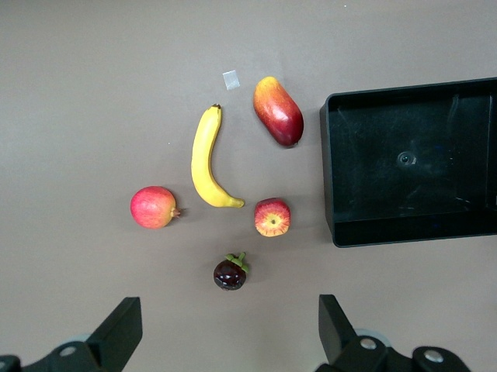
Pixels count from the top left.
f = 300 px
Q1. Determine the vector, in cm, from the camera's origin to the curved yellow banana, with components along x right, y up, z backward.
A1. [-7.7, 0.3, -53.8]

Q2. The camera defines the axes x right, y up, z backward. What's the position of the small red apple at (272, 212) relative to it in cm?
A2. [3.6, -4.0, -51.5]

